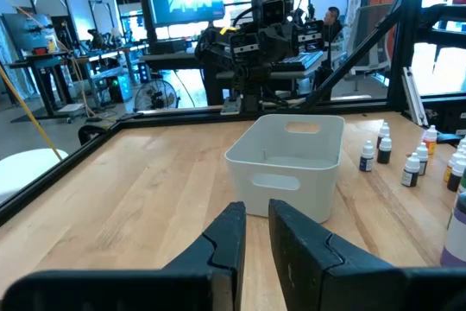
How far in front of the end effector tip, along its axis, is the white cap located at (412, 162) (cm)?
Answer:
26.7 cm more.
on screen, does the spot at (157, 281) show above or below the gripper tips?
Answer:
In the picture, the spot at (157, 281) is below the gripper tips.
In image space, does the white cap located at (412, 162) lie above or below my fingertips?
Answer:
In the 2D image, the white cap located at (412, 162) is above the fingertips.
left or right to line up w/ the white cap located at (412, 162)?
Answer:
Pretty sure it's right.
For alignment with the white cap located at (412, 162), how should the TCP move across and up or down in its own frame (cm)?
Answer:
Move 24.7 cm right and 8.2 cm down.
